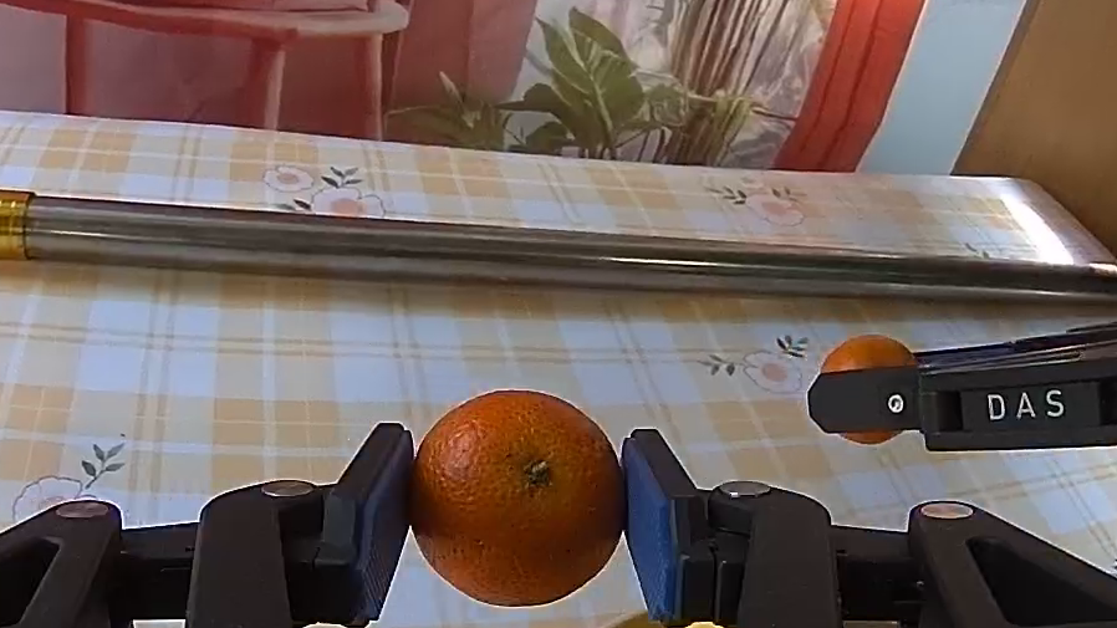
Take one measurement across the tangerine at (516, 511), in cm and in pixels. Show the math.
True size ~ 3.2 cm
Edge pixels: (516, 391), (516, 604)
Apparent size = 604 - 391 = 213 px
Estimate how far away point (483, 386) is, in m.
0.387
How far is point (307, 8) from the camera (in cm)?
78.8
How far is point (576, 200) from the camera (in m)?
0.532
